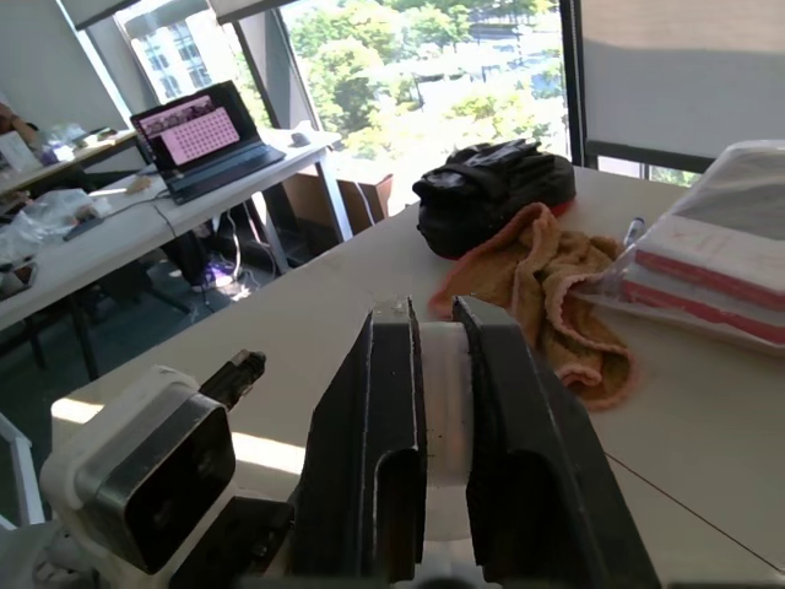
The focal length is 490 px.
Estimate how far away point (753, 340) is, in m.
0.365
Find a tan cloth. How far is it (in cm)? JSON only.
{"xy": [524, 270], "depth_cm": 50.0}
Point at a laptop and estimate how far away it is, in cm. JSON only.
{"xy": [202, 141], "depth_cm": 152.9}
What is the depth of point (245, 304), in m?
0.665
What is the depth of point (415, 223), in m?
0.726
